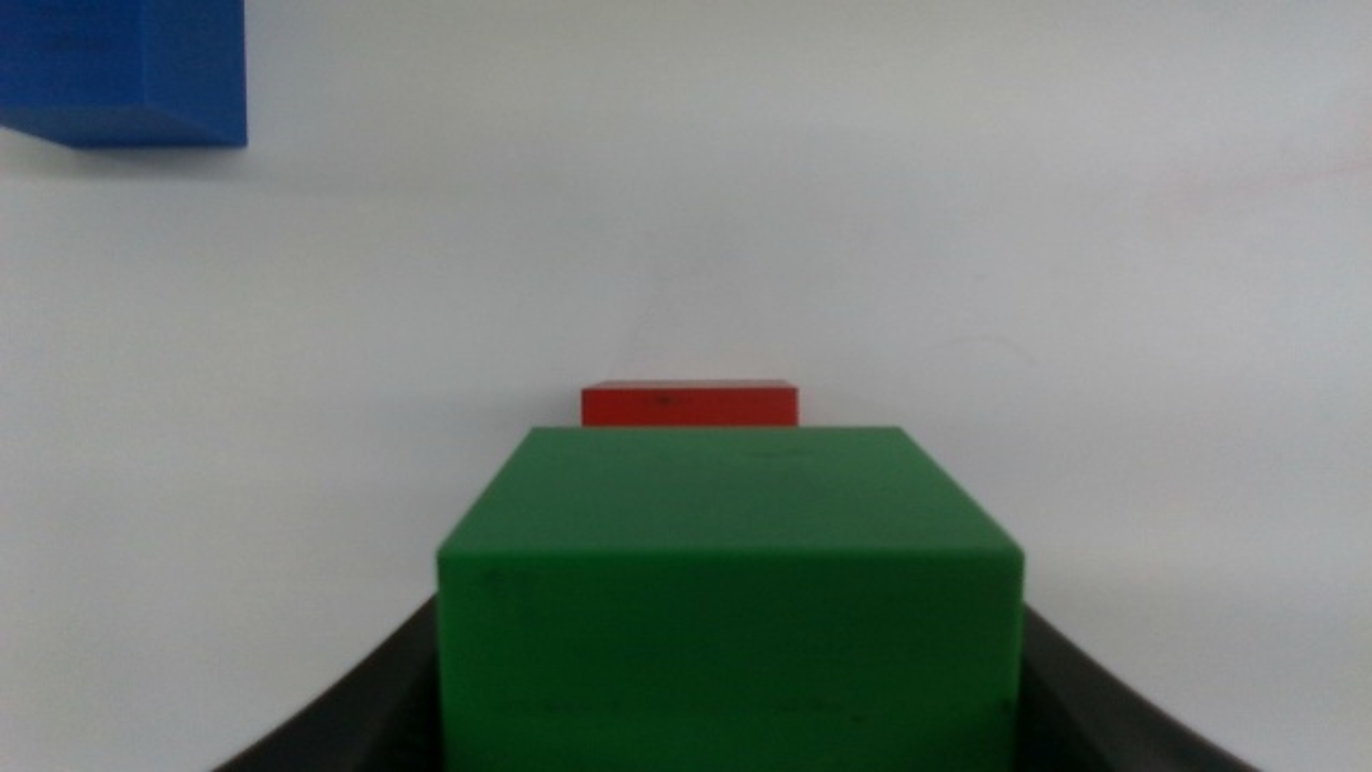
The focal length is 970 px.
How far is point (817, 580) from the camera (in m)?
0.09
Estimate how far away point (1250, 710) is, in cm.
25.9
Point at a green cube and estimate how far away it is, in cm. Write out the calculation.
Position in the image: (732, 603)
Edges: (440, 600), (1021, 600)
Size in the image = 1021 − 440 = 581 px
Actual size ≈ 5.2 cm
Depth = focal length × actual size / size in the image = 970 × 5.2 / 581 = 8.7 cm
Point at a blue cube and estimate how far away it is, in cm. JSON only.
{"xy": [121, 67], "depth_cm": 21.1}
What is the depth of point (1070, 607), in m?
0.26
